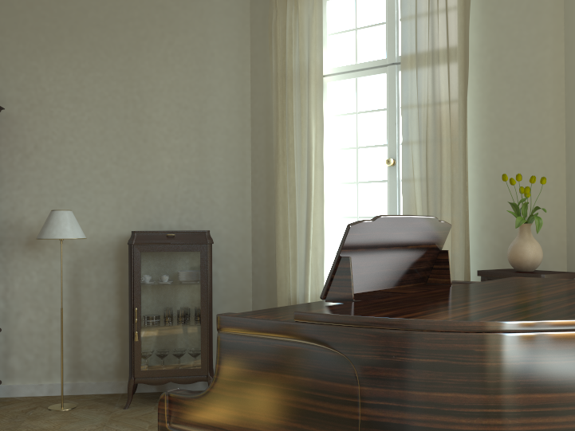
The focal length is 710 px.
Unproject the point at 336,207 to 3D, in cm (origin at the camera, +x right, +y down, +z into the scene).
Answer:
(42, -7, 600)

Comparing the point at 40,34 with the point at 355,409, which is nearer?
the point at 355,409

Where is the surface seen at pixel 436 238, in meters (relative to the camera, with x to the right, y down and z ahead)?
(0.57, 0.09, 2.70)

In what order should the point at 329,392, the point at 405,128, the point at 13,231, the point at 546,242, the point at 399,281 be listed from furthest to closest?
the point at 13,231 > the point at 405,128 > the point at 546,242 > the point at 399,281 > the point at 329,392

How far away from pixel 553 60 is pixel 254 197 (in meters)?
2.71

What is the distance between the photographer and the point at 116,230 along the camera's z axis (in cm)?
606

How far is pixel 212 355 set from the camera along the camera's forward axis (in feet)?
18.4

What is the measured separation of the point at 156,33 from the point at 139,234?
1807mm

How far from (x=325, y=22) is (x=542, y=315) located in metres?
4.79

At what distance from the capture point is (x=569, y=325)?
63.2 inches

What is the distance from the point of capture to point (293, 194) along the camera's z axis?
572 centimetres

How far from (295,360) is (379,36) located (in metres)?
4.42

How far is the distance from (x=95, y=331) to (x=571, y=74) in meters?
4.21

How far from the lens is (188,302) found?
5572 millimetres

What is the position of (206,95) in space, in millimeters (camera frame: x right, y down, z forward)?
(-706, -1046, 6161)

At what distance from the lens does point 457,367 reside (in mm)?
1598

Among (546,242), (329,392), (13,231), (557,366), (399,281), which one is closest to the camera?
(557,366)

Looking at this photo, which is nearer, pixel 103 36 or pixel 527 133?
pixel 527 133

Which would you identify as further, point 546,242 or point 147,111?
point 147,111

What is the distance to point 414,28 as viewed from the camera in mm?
5060

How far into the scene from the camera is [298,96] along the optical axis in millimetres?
5658

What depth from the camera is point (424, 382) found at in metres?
1.62

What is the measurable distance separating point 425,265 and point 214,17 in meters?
4.13
